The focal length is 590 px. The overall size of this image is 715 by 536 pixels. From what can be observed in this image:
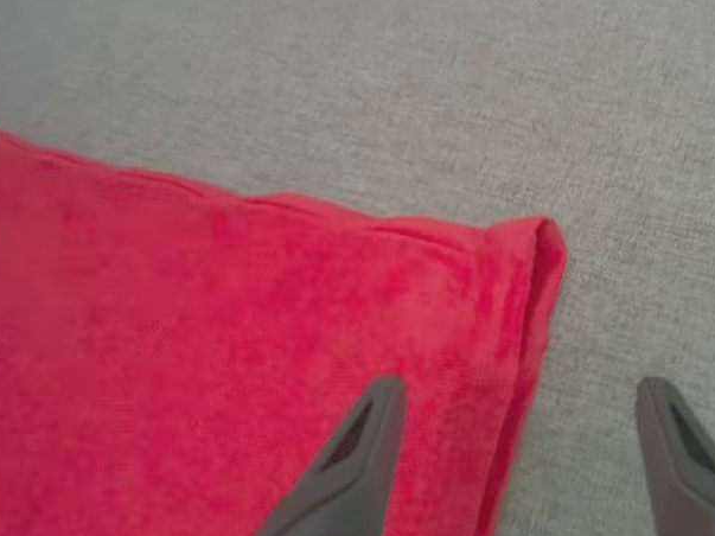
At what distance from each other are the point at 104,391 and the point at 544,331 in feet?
0.40

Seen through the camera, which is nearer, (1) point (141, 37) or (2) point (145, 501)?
(2) point (145, 501)

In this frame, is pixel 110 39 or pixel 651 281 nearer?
pixel 651 281

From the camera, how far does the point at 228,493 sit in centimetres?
15.5

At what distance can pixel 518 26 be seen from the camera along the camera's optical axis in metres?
0.21

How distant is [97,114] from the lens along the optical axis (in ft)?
0.80

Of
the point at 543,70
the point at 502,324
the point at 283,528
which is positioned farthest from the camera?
the point at 543,70

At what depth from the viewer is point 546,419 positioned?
140 millimetres

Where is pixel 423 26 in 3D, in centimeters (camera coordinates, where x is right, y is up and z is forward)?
(2.5, 9.1, 22.5)

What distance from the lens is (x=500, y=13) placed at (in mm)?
221

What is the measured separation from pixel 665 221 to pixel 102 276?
0.17 m

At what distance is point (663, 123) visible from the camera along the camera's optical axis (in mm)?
174

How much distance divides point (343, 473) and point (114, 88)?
0.21 metres

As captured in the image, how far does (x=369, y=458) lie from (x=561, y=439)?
2.76 inches

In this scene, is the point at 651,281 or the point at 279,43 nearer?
the point at 651,281

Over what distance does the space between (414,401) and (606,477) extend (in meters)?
0.05

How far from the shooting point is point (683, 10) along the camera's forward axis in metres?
0.20

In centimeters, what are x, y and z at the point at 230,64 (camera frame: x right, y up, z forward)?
(-4.5, 7.5, 23.9)

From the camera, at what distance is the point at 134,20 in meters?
0.27

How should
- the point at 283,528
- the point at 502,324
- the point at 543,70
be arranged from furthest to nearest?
the point at 543,70
the point at 502,324
the point at 283,528

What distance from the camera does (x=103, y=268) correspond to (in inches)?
7.86

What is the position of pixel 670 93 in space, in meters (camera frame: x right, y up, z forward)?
(0.103, 0.060, 0.181)

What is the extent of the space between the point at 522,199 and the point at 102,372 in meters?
0.13
